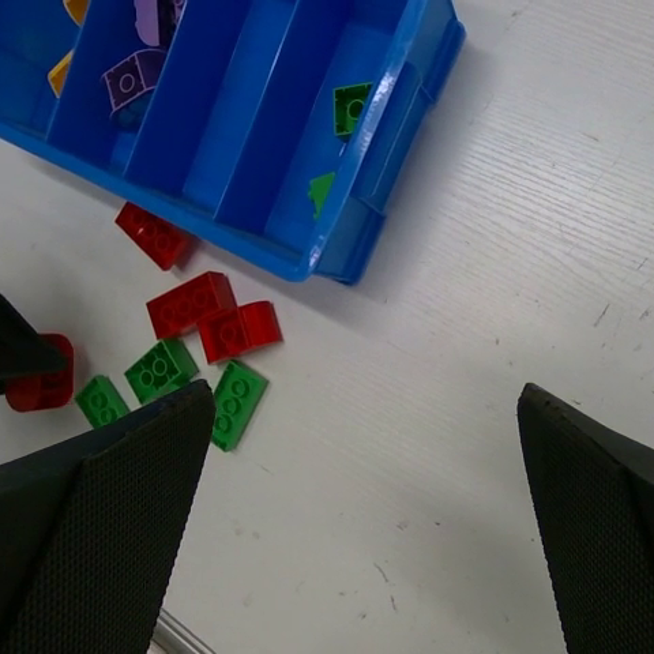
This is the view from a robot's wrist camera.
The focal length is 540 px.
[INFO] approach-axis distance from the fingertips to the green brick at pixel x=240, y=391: 140 mm
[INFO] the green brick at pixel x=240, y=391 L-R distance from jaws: left by 106 mm
